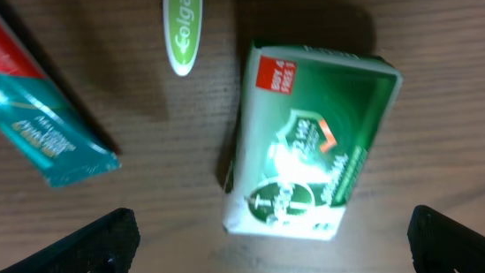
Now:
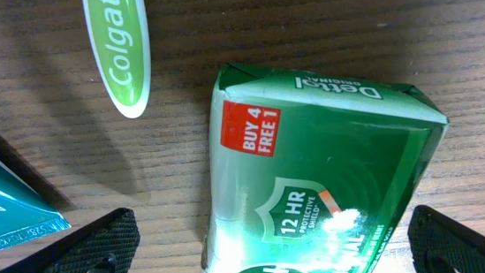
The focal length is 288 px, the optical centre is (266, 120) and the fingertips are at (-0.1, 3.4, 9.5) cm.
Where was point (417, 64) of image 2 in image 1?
[383, 43]
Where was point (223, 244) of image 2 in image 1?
[249, 163]
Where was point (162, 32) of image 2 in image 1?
[210, 13]
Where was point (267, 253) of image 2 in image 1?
[280, 169]
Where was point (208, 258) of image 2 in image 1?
[234, 180]
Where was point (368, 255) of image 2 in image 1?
[350, 172]
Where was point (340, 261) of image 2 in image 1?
[331, 177]
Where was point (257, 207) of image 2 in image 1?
[277, 132]
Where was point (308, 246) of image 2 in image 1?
[310, 164]
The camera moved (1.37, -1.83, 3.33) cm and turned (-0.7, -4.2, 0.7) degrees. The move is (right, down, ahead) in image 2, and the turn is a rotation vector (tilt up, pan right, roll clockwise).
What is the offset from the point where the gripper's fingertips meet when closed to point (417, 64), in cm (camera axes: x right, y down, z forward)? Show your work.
In image 1: (383, 43)
Lens distortion: small
With the camera's turn undone = (383, 43) rotated by (0.7, 4.2, -0.7) degrees = (408, 35)
Disparity in y = 35 - 64 = -29 px
Pixels from centre = 35 - 120 = -85 px
Depth = (focal length * move down - pixels from centre * move ahead) / disparity = (288 * (-1.83) - (-85) * 3.33) / (-29) = (-527.04 - (-283.05)) / (-29) = -243.99 / (-29) = 8.4 cm
Right of the camera = (x - centre x) * depth / focal length = (417 - 266) * 8.4 / 288 = 4.4 cm
Down from the camera = (y - centre y) * depth / focal length = (64 - 120) * 8.4 / 288 = -1.6 cm
Offset = (right, down, depth) - fingertips = (4.4, -1.6, 8.4) - (-0.1, 3.4, 9.5) = (4.5, -5.0, -1.1) cm
Is that point where the fingertips would close? no
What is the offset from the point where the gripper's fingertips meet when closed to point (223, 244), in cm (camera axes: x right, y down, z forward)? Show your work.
In image 1: (249, 163)
Lens distortion: small
With the camera's turn undone = (249, 163) rotated by (0.7, 4.2, -0.7) degrees = (271, 159)
Disparity in y = 159 - 244 = -85 px
Pixels from centre = 159 - 120 = 39 px
Depth = (focal length * move down - pixels from centre * move ahead) / disparity = (288 * (-1.83) - 39 * 3.33) / (-85) = (-527.04 - 129.87) / (-85) = -656.91 / (-85) = 7.7 cm
Right of the camera = (x - centre x) * depth / focal length = (223 - 266) * 7.7 / 288 = -1.1 cm
Down from the camera = (y - centre y) * depth / focal length = (244 - 120) * 7.7 / 288 = 3.3 cm
Offset = (right, down, depth) - fingertips = (-1.1, 3.3, 7.7) - (-0.1, 3.4, 9.5) = (-1.0, -0.1, -1.8) cm
Is that point where the fingertips would close? yes
